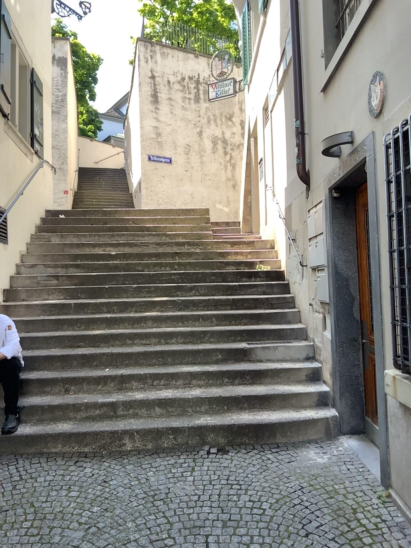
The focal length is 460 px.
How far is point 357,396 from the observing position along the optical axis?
3.96 m

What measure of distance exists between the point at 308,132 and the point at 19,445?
13.0 feet

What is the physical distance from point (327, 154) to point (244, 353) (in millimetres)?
2167

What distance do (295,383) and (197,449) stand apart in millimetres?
1182

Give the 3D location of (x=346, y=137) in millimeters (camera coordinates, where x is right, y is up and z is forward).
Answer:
(1048, 1010, 3408)

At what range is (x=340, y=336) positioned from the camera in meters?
4.00

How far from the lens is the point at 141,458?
3.58 metres

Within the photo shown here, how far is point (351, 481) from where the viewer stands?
10.1ft

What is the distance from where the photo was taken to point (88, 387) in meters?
4.32

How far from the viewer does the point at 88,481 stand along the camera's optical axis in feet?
10.5

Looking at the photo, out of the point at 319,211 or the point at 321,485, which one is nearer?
the point at 321,485

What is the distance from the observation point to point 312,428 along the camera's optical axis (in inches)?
154

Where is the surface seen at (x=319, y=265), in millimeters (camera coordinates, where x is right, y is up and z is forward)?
(1120, 69, 4543)

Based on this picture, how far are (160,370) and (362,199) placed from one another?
2.49 meters

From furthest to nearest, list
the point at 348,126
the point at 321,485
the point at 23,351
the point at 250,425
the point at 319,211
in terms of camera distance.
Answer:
the point at 23,351, the point at 319,211, the point at 250,425, the point at 348,126, the point at 321,485

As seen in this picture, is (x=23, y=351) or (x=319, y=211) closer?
(x=319, y=211)

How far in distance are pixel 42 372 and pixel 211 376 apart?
1.65m

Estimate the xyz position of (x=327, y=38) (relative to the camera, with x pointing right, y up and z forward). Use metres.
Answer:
(1.06, 2.04, 3.99)

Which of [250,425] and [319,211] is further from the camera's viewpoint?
[319,211]

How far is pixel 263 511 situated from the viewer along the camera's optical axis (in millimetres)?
2775

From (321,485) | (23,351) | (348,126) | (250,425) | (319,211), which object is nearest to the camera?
(321,485)

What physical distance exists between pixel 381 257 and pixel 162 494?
2088 millimetres

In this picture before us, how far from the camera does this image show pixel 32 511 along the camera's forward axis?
2.84m
